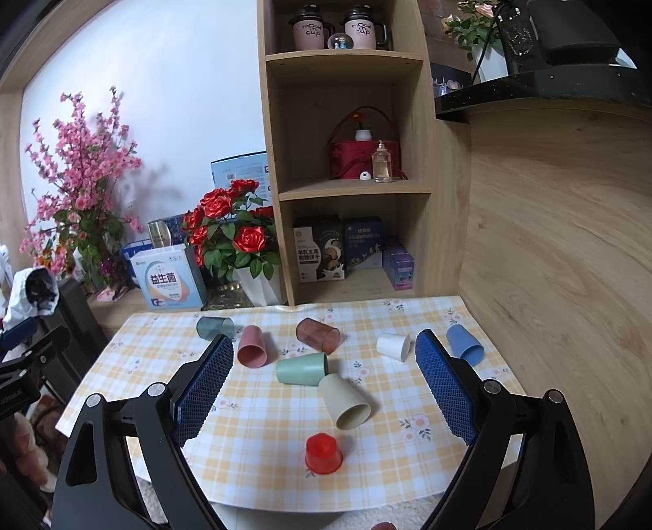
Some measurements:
I want to know how far the green cup @ (309, 369) is from the camera.
=> About 483 millimetres
Work out which of the beige cup @ (342, 407) and the small red cup @ (322, 337) is closer to the camera.
=> The beige cup
If you measured straight from the white cup @ (395, 346) to the green cup @ (309, 369) with a ruler, what would you get?
=> About 198 millimetres
Teleop here, how wide is the small red cup @ (322, 337) so I can set the jaws?
=> About 65 millimetres
From the image, estimate how long the small red cup @ (322, 337) really is.
=> About 112 millimetres
